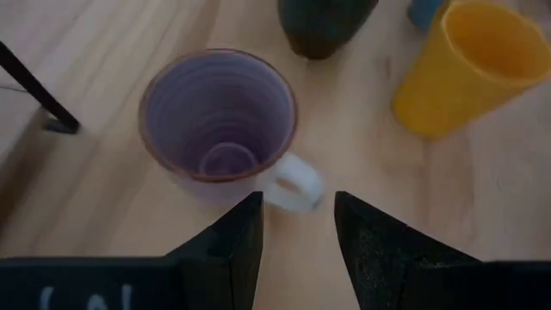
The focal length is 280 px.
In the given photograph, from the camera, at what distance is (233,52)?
16.6 cm

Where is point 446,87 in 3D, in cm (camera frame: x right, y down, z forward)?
(13.7, -5.7, 22.5)

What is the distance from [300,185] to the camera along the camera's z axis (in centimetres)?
16.4

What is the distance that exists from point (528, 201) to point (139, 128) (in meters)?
0.346

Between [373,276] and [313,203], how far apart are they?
3.84 inches

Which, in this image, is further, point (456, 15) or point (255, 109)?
point (456, 15)

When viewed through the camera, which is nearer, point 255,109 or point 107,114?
point 255,109

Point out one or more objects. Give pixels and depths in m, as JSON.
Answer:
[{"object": "lilac mug", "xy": [219, 125], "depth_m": 0.223}]

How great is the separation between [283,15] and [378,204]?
0.200 metres

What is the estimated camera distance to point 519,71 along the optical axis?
0.744ft

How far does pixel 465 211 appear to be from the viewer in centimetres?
25.8

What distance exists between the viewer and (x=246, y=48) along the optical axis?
309 millimetres

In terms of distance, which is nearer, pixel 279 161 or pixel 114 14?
pixel 279 161

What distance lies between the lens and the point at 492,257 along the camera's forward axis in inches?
9.56

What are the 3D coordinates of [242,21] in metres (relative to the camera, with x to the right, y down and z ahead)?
(-0.041, -0.158, 0.325)

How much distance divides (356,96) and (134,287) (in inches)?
11.61

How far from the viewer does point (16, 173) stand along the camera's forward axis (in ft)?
0.737

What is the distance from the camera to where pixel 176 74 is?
0.533 ft
